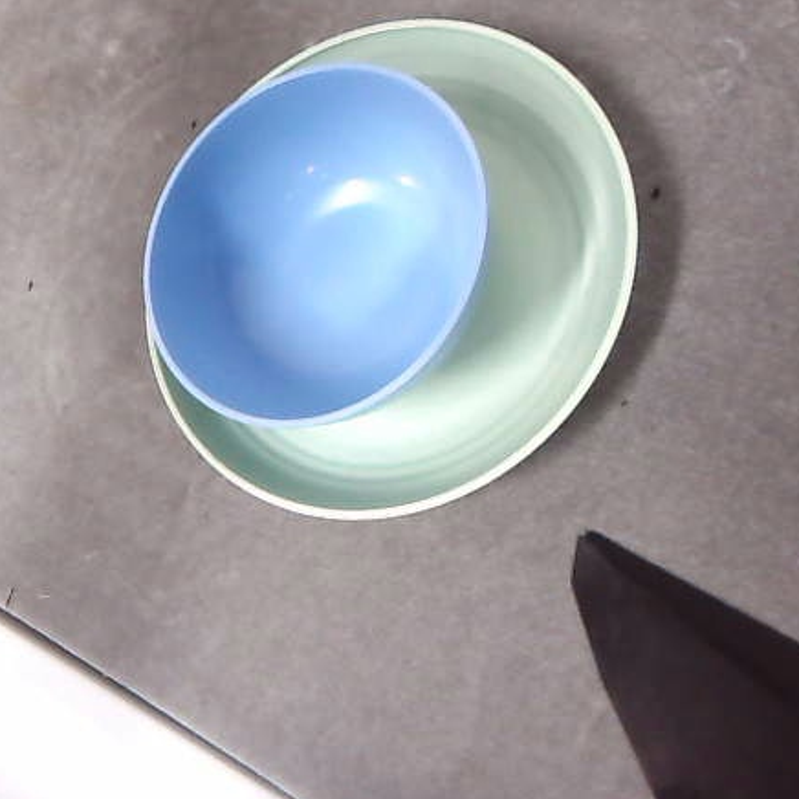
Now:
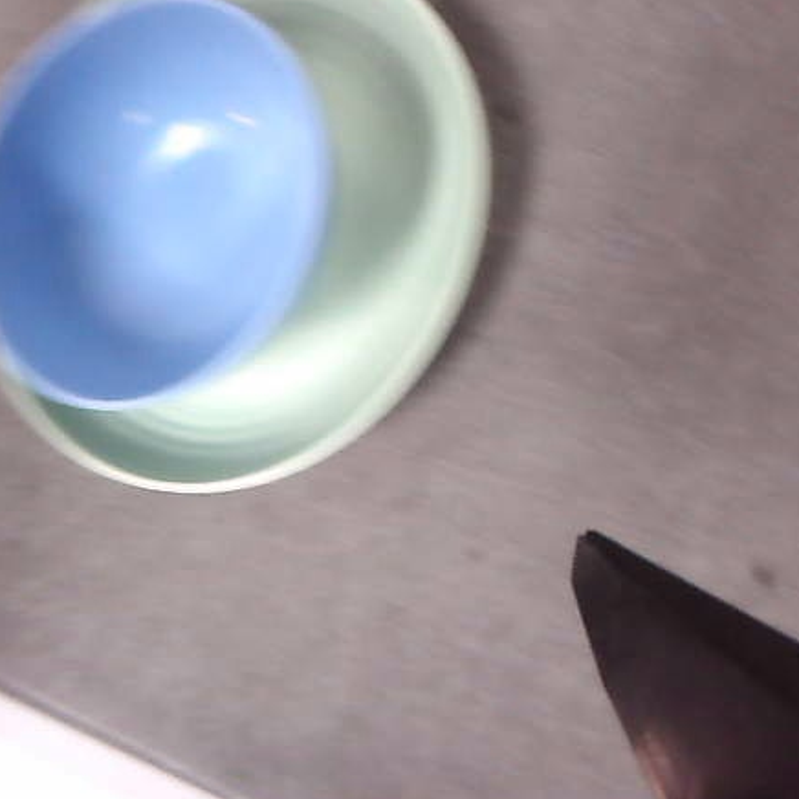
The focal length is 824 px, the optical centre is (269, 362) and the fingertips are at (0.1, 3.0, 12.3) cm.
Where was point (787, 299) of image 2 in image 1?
out of view
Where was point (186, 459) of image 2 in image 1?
[325, 487]
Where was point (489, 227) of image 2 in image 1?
[633, 295]
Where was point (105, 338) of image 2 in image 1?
[259, 367]
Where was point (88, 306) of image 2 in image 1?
[246, 339]
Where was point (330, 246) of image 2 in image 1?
[483, 301]
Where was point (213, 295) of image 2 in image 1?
[364, 339]
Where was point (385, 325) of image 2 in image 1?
[528, 380]
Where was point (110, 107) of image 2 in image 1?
[285, 163]
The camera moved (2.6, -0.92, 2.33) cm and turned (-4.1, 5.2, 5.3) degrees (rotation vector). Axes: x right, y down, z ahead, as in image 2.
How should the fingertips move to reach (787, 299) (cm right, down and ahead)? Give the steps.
Same point in image 1: out of view, so can't triangulate
Depth by eye ~ 24.1 cm
Right of the camera ~ 15.0 cm
Down from the camera ~ -1.8 cm
Offset = (right, down, depth) - fingertips = (15.0, -1.8, 24.1) - (0.1, 3.0, 12.3) = (14.9, -4.8, 11.8) cm
Would closing now pinch that exact spot? no
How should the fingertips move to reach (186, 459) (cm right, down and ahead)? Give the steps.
Same point in image 1: (325, 487)
Lens distortion: small
Without the rotation = (325, 487) rotated by (4.1, -5.2, -5.3) degrees = (259, 425)
Disparity in x = 259 - 186 = 73 px
Pixels from centre = 259 - 269 = -10 px
Depth = (focal length * move right - pixels from centre * move ahead) / disparity = (824 * 2.6 - (-10) * 2.33) / 73 = (2142.4 - (-23.3)) / 73 = 2165.7 / 73 = 29.7 cm
Right of the camera = (x - centre x) * depth / focal length = (186 - 269) * 29.7 / 824 = -3.0 cm
Down from the camera = (y - centre y) * depth / focal length = (459 - 362) * 29.7 / 824 = 3.5 cm
Offset = (right, down, depth) - fingertips = (-3.0, 3.5, 29.7) - (0.1, 3.0, 12.3) = (-3.1, 0.5, 17.4) cm
Would closing now pinch that exact spot? no
